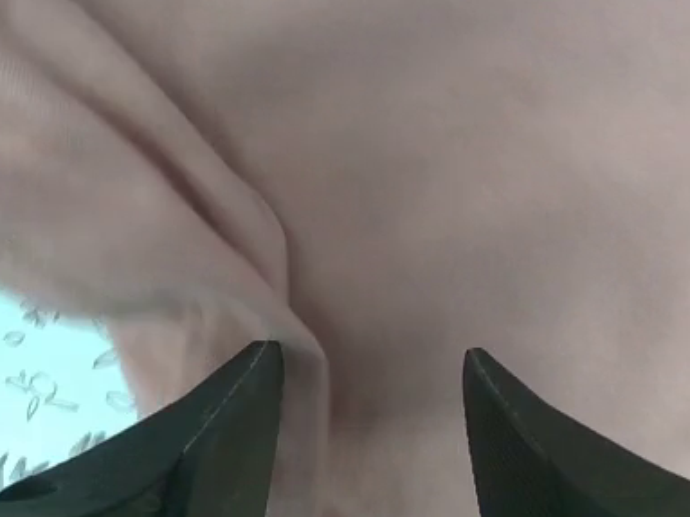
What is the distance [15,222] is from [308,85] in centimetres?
6.4

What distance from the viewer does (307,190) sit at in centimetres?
15.6

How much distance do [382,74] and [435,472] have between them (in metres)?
0.100

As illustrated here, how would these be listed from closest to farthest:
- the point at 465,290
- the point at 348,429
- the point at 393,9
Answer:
the point at 393,9, the point at 465,290, the point at 348,429

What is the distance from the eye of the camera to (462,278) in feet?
0.510

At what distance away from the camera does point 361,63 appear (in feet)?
0.466

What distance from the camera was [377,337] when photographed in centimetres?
16.7

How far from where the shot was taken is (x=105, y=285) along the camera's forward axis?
145 mm

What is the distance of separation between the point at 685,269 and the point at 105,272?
118 millimetres

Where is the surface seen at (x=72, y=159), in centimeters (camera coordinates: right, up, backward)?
(-5.3, 1.9, -14.0)

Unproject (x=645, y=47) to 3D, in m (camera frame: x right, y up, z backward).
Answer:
(0.055, 0.039, -0.128)

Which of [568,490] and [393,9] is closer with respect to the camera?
[568,490]

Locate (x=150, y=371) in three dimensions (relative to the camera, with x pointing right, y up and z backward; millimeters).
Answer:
(-46, -27, -169)

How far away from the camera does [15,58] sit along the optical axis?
0.136 metres

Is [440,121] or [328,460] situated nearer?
[440,121]

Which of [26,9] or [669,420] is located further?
[669,420]

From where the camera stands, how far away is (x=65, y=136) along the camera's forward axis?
139 mm

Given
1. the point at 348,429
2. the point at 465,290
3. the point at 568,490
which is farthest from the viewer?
the point at 348,429

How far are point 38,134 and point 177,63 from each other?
0.032 m

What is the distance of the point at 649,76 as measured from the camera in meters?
0.130

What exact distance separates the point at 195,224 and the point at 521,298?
7.2 cm

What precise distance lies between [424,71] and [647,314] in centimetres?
7.0

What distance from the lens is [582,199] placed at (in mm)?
142
